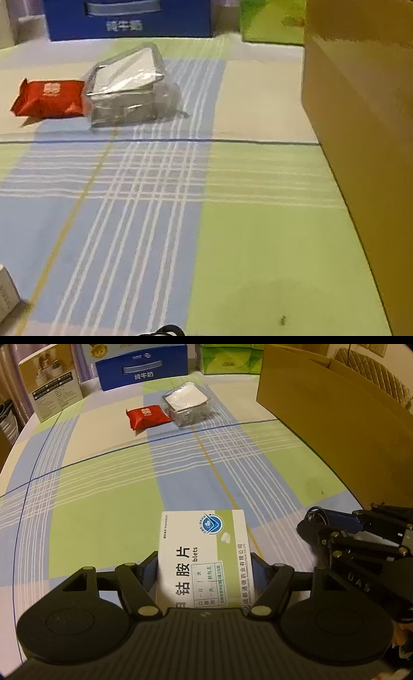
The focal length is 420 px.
When point 411,277 and the red packet seen at 48,97 are compared by distance to the camera, the closer is point 411,277.
The blue milk carton seen at 128,10 has a depth from the camera of 51.9 cm.
In the depth comparison of point 157,320 and point 269,251, the closer one is point 157,320.
Along the camera's viewing axis, point 25,163 is 29.5 cm out.
From the red packet seen at 48,97 to the blue milk carton seen at 128,10 it is 22.6 cm.
In camera coordinates, point 365,186 has a depth of 21.6 cm.
The z-distance from the camera to point 328,261 is 21.2 cm.
